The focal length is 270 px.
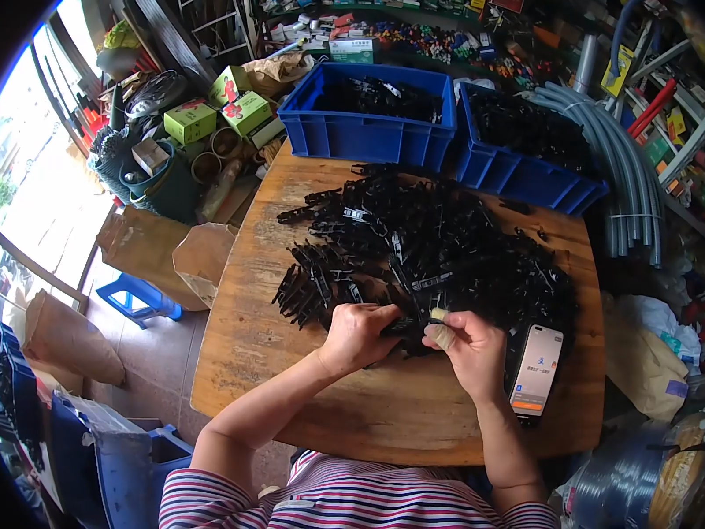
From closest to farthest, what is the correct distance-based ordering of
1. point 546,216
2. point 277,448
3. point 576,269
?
1. point 576,269
2. point 546,216
3. point 277,448

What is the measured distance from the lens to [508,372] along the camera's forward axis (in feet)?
1.079

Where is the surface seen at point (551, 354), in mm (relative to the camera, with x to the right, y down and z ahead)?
(305, 138, 317)

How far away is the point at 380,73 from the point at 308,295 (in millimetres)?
551

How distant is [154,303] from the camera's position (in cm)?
102.3

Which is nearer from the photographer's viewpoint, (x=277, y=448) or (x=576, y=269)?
(x=576, y=269)

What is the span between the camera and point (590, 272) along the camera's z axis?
1.348 feet

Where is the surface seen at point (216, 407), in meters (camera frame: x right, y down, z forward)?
(-0.217, 0.217, 0.341)

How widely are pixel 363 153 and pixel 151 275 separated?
2.833 ft

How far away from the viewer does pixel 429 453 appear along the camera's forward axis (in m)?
0.306

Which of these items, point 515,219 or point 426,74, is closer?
point 515,219

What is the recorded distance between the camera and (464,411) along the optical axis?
331 mm

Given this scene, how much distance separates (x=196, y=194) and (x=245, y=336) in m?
0.979

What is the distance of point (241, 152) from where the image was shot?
4.131 feet

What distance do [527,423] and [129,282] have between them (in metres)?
1.448

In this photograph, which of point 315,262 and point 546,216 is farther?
point 546,216

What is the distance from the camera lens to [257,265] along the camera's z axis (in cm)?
45.2

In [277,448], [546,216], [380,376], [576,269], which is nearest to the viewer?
[380,376]

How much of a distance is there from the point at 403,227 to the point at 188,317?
1284mm

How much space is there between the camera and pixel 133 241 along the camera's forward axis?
2.406 feet

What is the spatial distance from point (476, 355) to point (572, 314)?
29.7 centimetres

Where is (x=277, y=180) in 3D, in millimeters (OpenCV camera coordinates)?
(-159, -176, 534)

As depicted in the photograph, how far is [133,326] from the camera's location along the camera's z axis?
116.0cm
